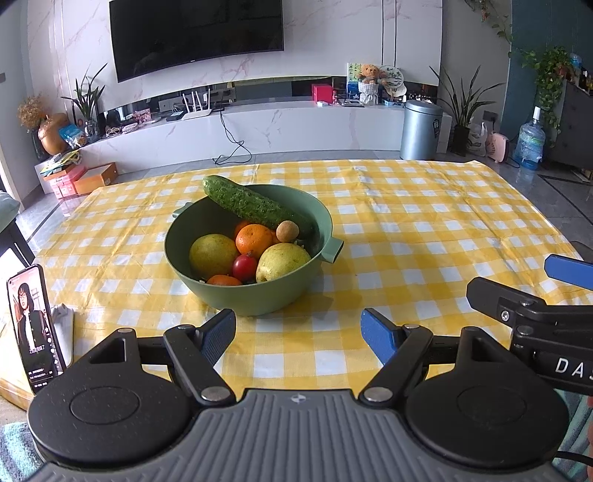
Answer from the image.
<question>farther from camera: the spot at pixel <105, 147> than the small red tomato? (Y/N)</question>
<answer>Y</answer>
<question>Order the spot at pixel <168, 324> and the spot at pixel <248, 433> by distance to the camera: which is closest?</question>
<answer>The spot at pixel <248, 433> is nearer.</answer>
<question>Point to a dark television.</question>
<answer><196, 37></answer>
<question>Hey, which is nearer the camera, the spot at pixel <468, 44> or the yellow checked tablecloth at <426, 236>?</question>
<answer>The yellow checked tablecloth at <426, 236> is closest.</answer>
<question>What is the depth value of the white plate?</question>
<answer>I don't see the white plate anywhere in the frame.</answer>
